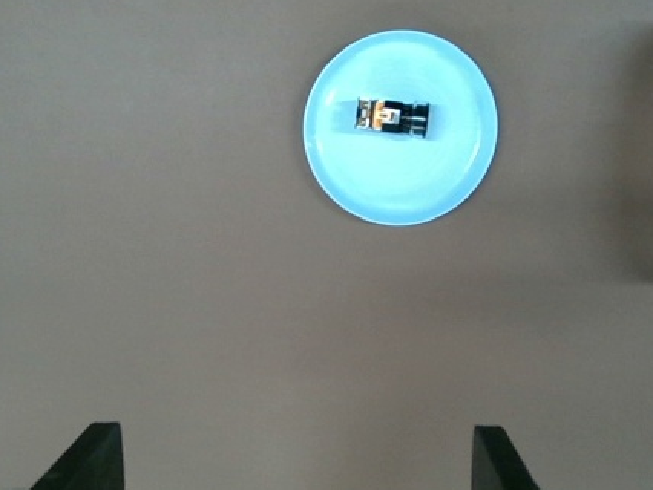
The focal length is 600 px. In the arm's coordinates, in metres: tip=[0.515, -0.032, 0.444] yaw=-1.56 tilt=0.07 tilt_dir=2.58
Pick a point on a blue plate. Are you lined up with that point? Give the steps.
Blue plate: pixel (388, 178)
Going straight down, the gripper lands at: (342, 229)
Offset right in the image ≈ 0.047 m
Offset up in the image ≈ 0.052 m
Image right, in the arm's axes = (cos(yaw), sin(yaw)) = (cos(-1.56), sin(-1.56)) = (0.011, -1.000)
Image up, in the arm's axes = (-sin(yaw), cos(yaw)) = (1.000, 0.011)
Move = offset right · image right + offset up · image up = 0.047 · (0.011, -1.000) + 0.052 · (1.000, 0.011) = (0.053, -0.046) m
Target = tip + move = (0.515, -0.032) + (0.053, -0.046) = (0.568, -0.078) m
Length of the move = √(0.053² + (-0.046)²) = 0.070 m
Lined up (within 0.02 m)? 0.070 ≥ 0.02, so no
